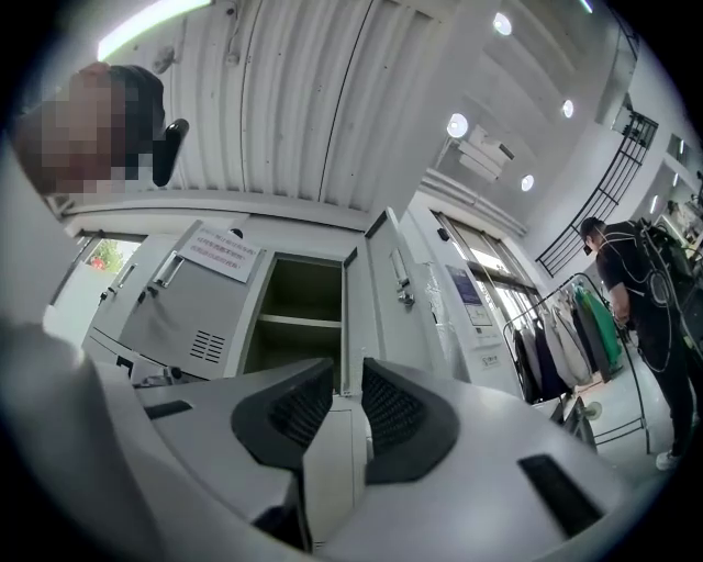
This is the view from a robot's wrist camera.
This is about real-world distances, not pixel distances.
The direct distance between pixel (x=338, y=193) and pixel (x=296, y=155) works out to 0.51 meters.
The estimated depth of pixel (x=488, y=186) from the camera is 3.31 meters.
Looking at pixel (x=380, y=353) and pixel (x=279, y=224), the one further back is pixel (x=279, y=224).
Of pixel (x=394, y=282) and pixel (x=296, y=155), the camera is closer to pixel (x=394, y=282).
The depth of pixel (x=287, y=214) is 1.39 meters.
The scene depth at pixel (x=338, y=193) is 1.47 meters.
